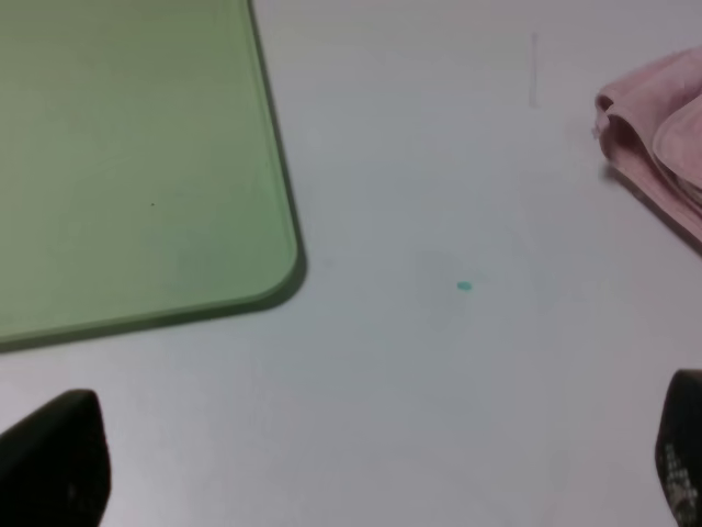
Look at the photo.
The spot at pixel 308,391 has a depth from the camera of 0.372m.
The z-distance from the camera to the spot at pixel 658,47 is 0.539m.
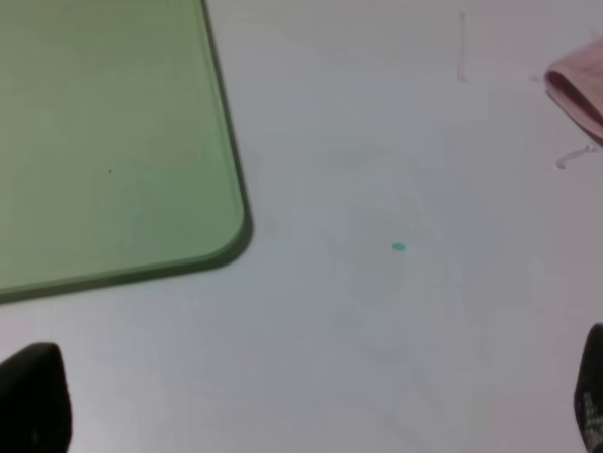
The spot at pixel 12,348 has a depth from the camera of 0.363m.
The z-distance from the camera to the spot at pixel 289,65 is 0.498m.
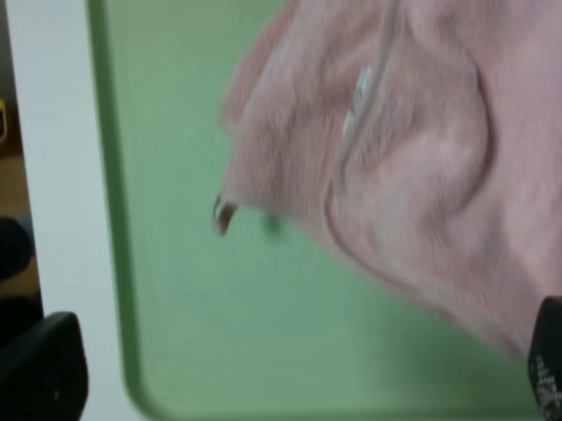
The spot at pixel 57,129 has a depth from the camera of 0.337m.
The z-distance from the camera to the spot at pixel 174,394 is 0.318m.
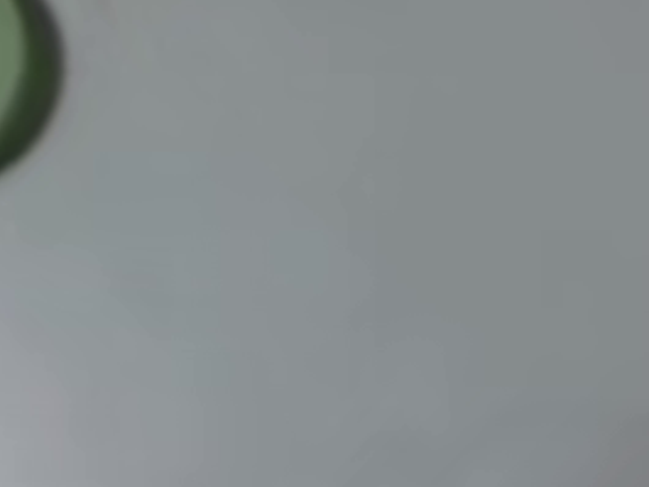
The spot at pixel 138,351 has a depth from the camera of 0.365m.
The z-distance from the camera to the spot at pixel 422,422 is 0.357m.
